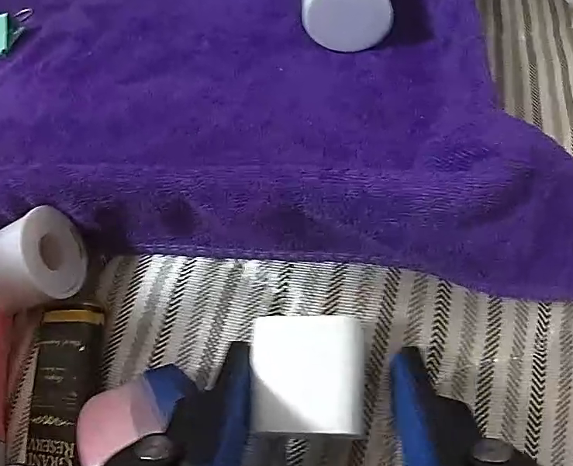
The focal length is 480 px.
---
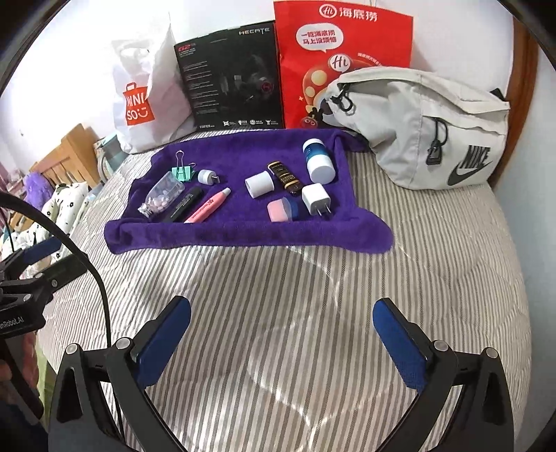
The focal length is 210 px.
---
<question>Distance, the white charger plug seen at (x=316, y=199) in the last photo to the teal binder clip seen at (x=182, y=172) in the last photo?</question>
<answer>23.2 cm.</answer>
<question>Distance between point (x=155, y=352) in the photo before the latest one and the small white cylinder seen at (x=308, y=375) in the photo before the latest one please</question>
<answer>5.5 cm.</answer>
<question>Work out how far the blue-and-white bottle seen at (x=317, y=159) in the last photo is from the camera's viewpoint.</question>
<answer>27.7 cm.</answer>
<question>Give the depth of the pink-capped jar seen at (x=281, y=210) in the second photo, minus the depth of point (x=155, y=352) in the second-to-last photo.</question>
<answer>11.4 cm.</answer>
